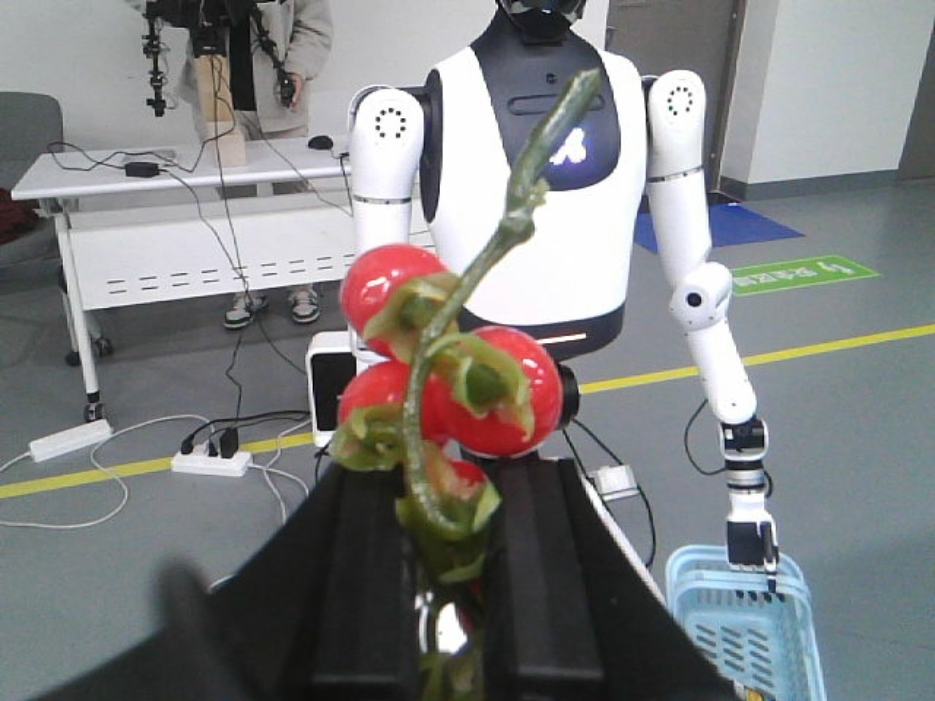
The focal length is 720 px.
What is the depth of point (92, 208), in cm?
240.7
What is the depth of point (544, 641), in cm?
8.3
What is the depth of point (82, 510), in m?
2.010
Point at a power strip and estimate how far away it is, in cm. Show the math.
Location: (196, 463)
Edges: (173, 457), (247, 463)
Apparent span = √((247 − 173)² + (463 − 457)²) = 74 px
Real span ≈ 22.3 cm
Depth = focal length × real span ÷ apparent span = 720 × 22.3 ÷ 74 = 217.0 cm
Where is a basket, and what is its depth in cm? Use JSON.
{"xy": [751, 631], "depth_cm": 145.2}
